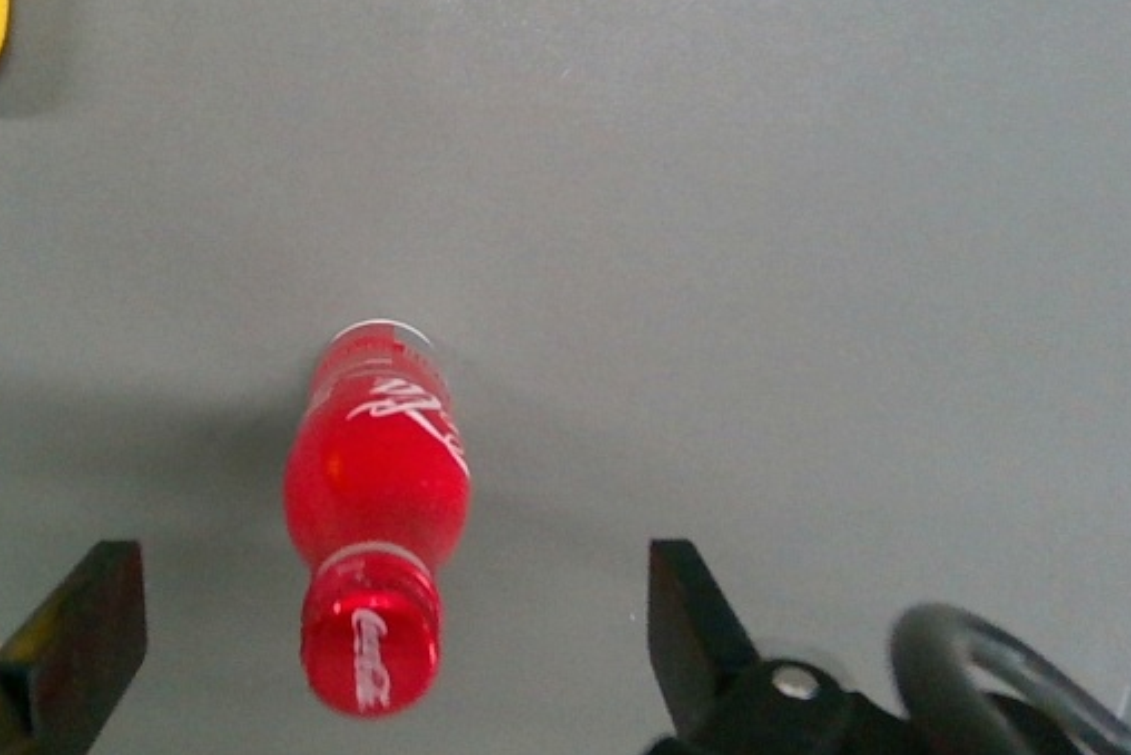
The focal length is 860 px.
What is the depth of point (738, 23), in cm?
33.1
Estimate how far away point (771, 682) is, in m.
0.09
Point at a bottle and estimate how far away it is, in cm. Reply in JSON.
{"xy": [377, 471], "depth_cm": 20.5}
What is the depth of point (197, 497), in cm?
34.1
